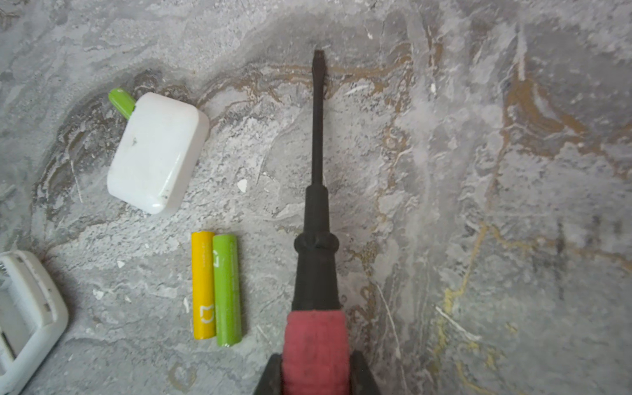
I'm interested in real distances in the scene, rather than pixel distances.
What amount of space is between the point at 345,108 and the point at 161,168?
0.295ft

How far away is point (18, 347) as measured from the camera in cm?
13.7

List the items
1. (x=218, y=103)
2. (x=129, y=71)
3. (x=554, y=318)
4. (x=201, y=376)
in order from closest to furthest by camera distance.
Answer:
(x=554, y=318) < (x=201, y=376) < (x=218, y=103) < (x=129, y=71)

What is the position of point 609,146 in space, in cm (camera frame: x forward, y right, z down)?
(9.8, 10.2, -1.6)

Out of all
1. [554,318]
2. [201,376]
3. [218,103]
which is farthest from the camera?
[218,103]

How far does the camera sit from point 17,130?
0.180m

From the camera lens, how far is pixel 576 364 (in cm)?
8.9

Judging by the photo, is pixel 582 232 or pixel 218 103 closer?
pixel 582 232

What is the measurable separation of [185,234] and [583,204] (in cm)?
16.2

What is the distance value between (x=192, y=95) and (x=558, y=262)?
17.4cm

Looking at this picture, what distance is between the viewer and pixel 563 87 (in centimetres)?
10.5

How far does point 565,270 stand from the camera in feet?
0.310

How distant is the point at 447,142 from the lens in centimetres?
11.2

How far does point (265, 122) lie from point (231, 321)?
85 mm

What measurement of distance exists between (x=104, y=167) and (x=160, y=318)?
87 mm

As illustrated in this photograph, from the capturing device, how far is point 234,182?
0.436 feet

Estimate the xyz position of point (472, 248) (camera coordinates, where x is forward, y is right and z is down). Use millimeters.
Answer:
(103, 58, 18)

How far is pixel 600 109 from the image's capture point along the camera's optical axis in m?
0.101

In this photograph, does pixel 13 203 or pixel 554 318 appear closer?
pixel 554 318

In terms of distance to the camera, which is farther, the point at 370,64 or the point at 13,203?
the point at 13,203

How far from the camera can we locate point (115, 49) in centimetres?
17.0

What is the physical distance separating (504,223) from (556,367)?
0.153 feet

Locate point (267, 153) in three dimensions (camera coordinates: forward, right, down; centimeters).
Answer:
(13.2, -2.3, -1.9)
